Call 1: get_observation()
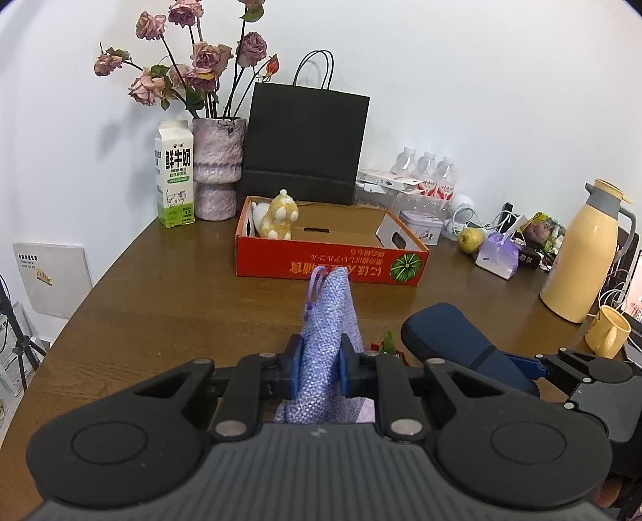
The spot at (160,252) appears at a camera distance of 50.8 cm.
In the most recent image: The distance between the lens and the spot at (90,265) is 79.6 cm.
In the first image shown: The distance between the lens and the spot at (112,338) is 30.5 cm.
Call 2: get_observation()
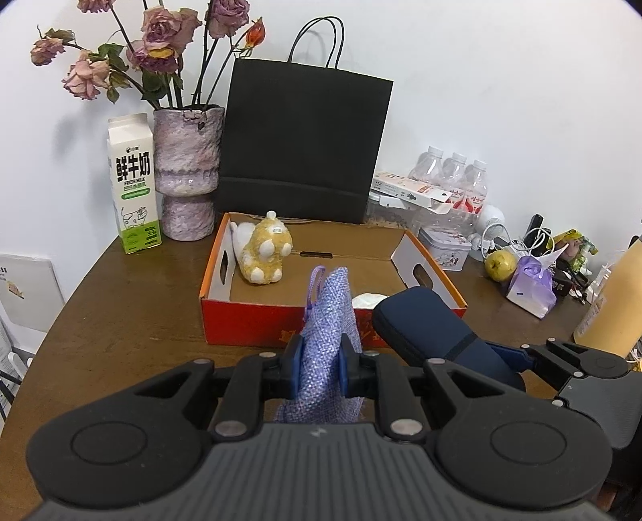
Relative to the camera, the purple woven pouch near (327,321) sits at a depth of 13.7 cm.
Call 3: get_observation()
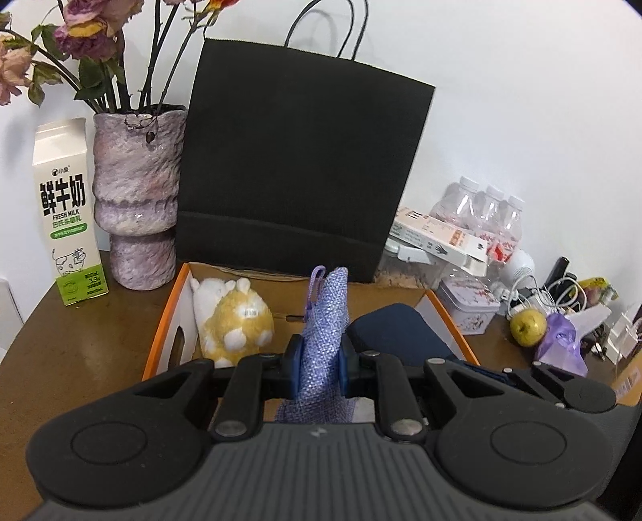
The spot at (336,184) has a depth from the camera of 31.9 cm.
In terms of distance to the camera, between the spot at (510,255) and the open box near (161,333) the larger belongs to the spot at (510,255).
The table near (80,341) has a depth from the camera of 26.5 cm.
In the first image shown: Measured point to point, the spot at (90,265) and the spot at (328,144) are 85.8 cm apart.
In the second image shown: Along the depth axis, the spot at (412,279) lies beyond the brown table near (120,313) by 15.2 cm.
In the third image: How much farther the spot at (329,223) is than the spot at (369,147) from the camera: 4.6 cm.
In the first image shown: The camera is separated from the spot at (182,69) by 50.0 cm.
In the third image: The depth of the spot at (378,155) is 30.2 cm.
